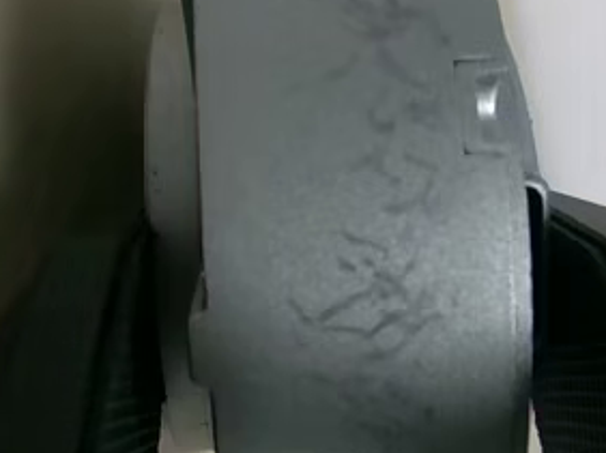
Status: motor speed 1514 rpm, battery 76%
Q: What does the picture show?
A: A large, smooth grey object with dark marks and a small shiny recessed detail near its upper right fills the view, with black ridged parts on both sides.
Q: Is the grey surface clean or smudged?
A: Smudged
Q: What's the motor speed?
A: 1514 rpm
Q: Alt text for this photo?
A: Close-up of a curved grey surface with dark smudges, between dark gripper parts.
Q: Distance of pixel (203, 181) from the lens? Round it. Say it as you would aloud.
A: Seven centimetres
